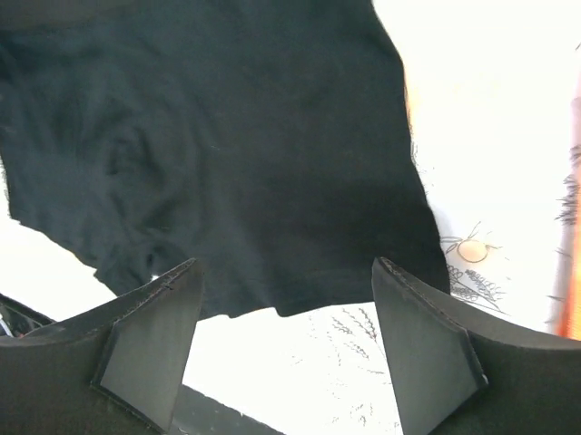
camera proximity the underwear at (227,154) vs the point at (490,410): The point at (490,410).
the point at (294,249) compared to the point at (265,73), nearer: The point at (265,73).
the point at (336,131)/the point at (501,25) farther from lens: The point at (336,131).
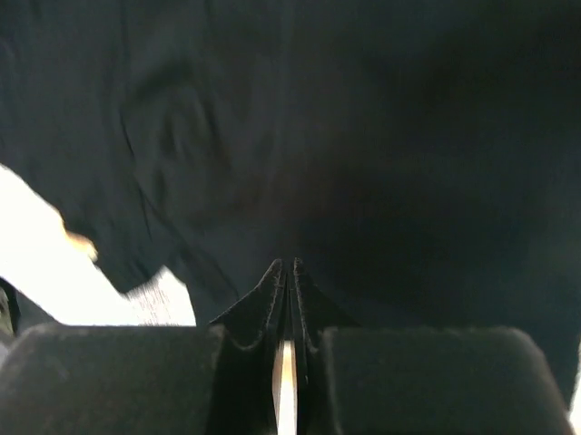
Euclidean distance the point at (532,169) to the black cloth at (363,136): 57 mm.
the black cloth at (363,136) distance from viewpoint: 135 mm.
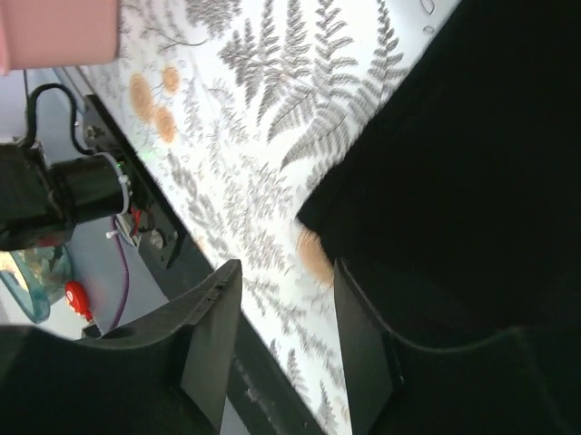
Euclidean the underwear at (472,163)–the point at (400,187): 32 mm.
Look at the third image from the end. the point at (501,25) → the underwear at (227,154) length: 139 mm.
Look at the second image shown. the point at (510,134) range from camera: 115 mm.
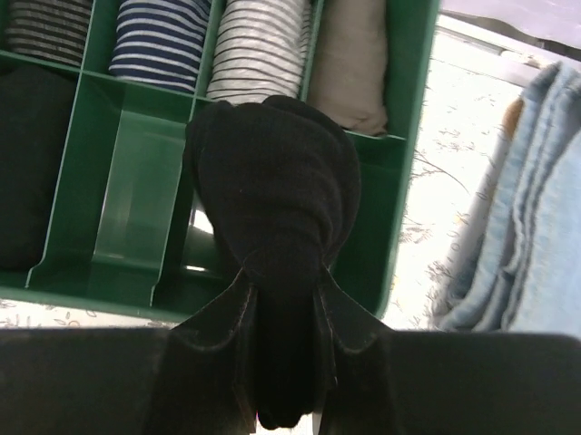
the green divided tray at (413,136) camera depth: 196 mm.
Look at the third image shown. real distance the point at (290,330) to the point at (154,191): 185 mm.
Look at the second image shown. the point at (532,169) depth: 115 mm.
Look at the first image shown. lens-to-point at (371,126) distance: 159 mm.
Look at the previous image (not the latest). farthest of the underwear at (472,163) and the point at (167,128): The point at (167,128).
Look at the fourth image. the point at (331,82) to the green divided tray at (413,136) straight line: 61 mm.
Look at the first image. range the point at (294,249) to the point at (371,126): 81 mm.
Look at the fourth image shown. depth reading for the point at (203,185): 109 mm.
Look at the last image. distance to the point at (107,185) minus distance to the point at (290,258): 143 mm.
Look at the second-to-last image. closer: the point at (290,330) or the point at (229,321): The point at (229,321).
